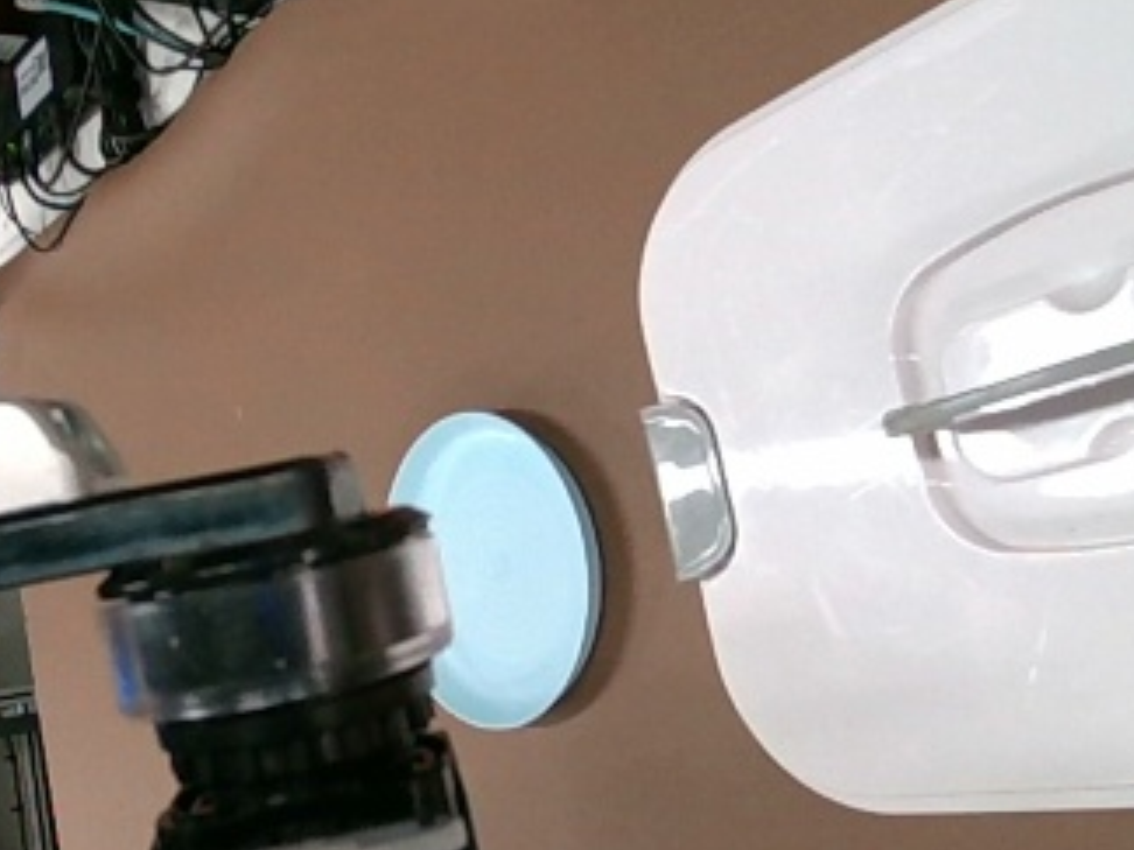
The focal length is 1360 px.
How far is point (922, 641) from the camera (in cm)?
42.3
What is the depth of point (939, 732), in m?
0.422
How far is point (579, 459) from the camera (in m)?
0.744
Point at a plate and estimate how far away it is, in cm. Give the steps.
Position in the image: (512, 522)
Opposite edges: (472, 414), (537, 719)
Span in pixels = √((537 - 472)² + (719 - 414)²) = 312 px
Real span ≈ 17.7 cm
Distance = focal length × real span / span in pixels = 1360 × 17.7 / 312 = 77.2 cm
